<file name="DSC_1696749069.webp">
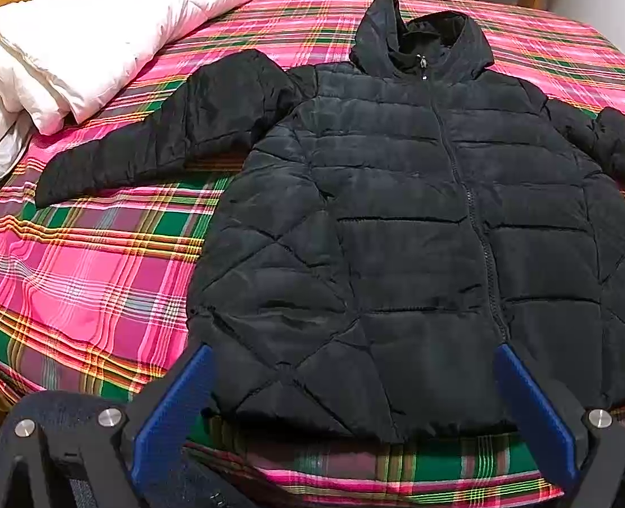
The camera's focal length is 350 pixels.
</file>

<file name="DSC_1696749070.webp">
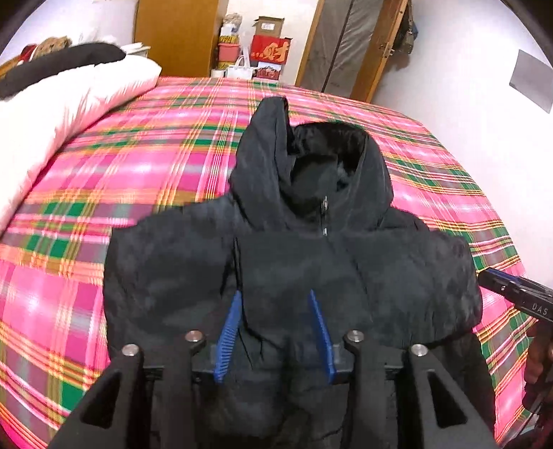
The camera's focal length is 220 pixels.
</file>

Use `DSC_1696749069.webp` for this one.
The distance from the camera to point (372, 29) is 51 centimetres.
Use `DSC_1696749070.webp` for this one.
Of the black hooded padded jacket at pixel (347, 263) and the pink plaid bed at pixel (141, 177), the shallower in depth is the black hooded padded jacket.
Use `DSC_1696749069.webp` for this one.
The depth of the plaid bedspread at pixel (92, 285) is 32 centimetres.
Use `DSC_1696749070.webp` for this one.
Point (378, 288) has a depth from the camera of 18 centimetres.
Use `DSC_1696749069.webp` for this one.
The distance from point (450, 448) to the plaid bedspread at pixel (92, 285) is 37 centimetres.
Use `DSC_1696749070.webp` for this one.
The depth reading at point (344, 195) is 29 centimetres.
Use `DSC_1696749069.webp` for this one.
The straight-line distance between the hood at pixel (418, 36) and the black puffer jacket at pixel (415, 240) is 44 centimetres.
